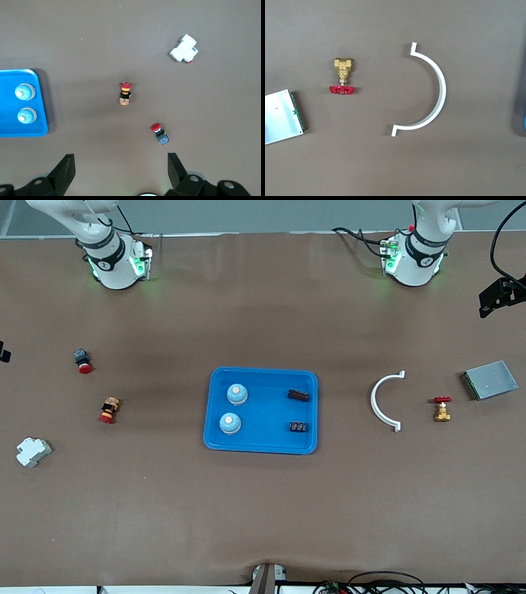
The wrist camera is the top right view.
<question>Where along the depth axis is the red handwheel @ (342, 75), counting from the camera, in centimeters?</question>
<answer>It's 54.1 cm away.</answer>
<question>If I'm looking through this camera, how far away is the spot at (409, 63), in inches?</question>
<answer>Somewhere near 22.5 in.</answer>
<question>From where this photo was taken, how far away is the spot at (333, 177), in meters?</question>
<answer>0.596 m or so.</answer>
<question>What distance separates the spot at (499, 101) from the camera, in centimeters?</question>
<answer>Roughly 59.4 cm.</answer>
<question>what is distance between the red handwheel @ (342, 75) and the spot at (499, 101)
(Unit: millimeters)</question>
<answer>Estimated: 340 mm.</answer>
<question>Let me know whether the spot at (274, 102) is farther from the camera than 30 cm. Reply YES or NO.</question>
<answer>YES</answer>
